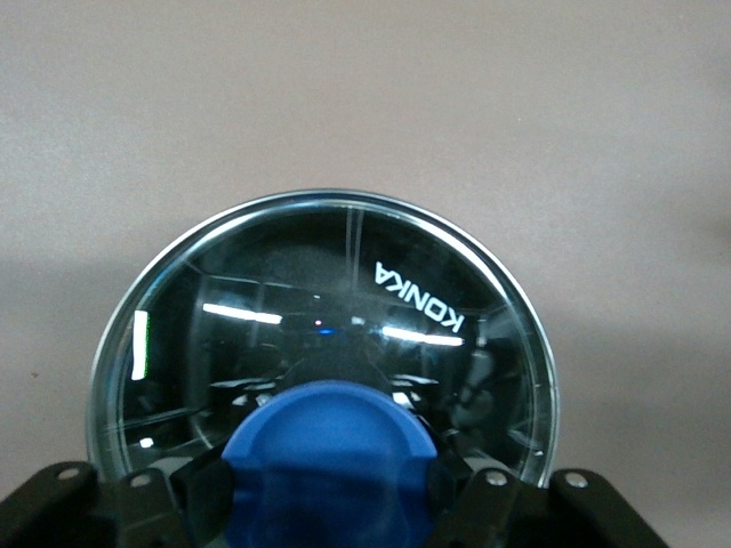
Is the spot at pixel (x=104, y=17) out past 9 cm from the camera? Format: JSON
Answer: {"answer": true}
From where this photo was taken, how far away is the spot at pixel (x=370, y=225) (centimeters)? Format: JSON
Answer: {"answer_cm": 17.4}
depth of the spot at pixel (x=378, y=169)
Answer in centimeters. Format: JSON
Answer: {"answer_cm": 25.0}
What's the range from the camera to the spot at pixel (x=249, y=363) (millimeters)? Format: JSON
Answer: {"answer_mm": 176}
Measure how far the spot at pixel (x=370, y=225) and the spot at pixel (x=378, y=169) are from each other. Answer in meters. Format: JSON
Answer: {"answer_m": 0.086}
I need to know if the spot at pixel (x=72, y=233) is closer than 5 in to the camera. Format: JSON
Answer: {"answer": false}
